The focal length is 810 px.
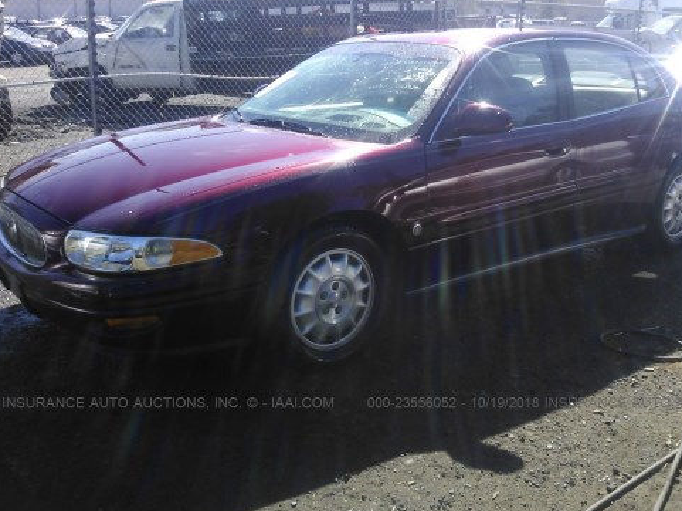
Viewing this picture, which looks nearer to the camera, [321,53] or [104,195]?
[104,195]

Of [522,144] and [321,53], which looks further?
[321,53]

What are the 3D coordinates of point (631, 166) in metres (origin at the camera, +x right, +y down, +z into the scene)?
(1.93, -0.59, 5.33)

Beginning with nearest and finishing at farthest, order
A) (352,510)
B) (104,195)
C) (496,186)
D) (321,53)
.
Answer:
1. (352,510)
2. (104,195)
3. (496,186)
4. (321,53)

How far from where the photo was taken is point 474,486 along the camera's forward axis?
10.4 ft

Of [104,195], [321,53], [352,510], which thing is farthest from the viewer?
[321,53]

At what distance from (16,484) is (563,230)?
3.34m

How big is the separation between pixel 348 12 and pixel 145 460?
12.3 meters

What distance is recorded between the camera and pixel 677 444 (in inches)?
137

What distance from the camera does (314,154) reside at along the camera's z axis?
401cm

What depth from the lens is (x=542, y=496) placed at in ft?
10.3

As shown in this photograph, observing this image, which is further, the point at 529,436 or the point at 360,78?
the point at 360,78

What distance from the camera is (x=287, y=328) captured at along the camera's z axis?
3.77 meters

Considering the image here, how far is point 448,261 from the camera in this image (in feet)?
14.3

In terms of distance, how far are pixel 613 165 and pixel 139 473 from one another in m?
3.52

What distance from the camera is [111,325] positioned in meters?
3.42

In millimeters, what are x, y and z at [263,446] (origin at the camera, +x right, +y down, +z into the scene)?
(-327, 799, 3435)

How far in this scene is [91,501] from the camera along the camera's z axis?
120 inches

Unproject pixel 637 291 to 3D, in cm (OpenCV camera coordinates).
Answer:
(194, 24, 527)

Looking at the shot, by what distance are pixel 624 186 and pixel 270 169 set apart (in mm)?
2662

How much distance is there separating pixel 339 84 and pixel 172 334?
2.02 metres

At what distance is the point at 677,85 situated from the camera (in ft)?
19.0

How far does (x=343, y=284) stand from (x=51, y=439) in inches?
57.6
